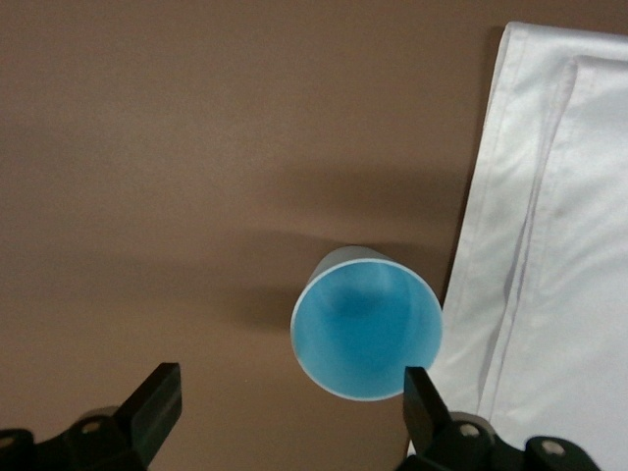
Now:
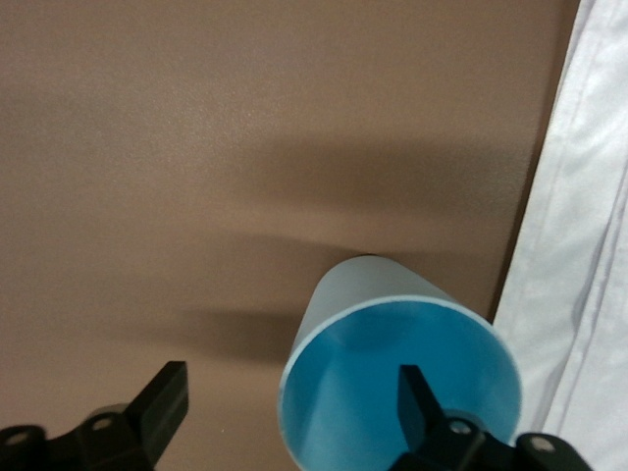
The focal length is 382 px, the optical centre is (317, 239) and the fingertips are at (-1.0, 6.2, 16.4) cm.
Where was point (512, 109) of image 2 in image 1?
[452, 142]
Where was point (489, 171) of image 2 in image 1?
[438, 185]
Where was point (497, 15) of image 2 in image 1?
[439, 79]
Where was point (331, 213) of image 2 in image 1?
[326, 215]
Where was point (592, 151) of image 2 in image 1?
[509, 170]
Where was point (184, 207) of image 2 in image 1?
[222, 212]
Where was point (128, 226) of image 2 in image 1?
[180, 225]
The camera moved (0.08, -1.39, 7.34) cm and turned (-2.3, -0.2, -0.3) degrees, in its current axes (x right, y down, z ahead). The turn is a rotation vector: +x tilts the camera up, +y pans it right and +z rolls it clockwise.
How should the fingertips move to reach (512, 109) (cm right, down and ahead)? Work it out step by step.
In image 1: (452, 142)
Lens distortion: small
With the camera's turn undone = (452, 142) rotated by (2.3, 0.2, 0.3) degrees = (456, 126)
Disparity in x = 456 - 512 = -56 px
Pixels from centre = 456 - 317 = 139 px
Depth = (focal length * move right - pixels from centre * move ahead) / disparity = (382 * 0.08 - 139 * 7.34) / (-56) = (30.56 - 1020.26) / (-56) = -989.7 / (-56) = 17.7 cm
Right of the camera ≈ 9.2 cm
Down from the camera ≈ -6.1 cm
From the fingertips = (right, down, depth) - fingertips = (9.2, -6.1, 17.7) - (-1.0, 6.2, 16.4) = (10.2, -12.3, 1.3) cm
Would closing now pinch that exact spot? no
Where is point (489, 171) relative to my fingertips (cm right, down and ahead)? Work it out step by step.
In image 1: (438, 185)
Lens distortion: small
With the camera's turn undone = (438, 185) rotated by (2.3, 0.2, 0.3) degrees = (441, 170)
Disparity in x = 441 - 489 = -48 px
Pixels from centre = 441 - 317 = 124 px
Depth = (focal length * move right - pixels from centre * move ahead) / disparity = (382 * 0.08 - 124 * 7.34) / (-48) = (30.56 - 910.16) / (-48) = -879.6 / (-48) = 18.3 cm
Right of the camera = (x - centre x) * depth / focal length = (489 - 317) * 18.3 / 382 = 8.2 cm
Down from the camera = (y - centre y) * depth / focal length = (171 - 239) * 18.3 / 382 = -3.3 cm
From the fingertips = (right, down, depth) - fingertips = (8.2, -3.3, 18.3) - (-1.0, 6.2, 16.4) = (9.2, -9.5, 1.9) cm
Would closing now pinch that exact spot? no
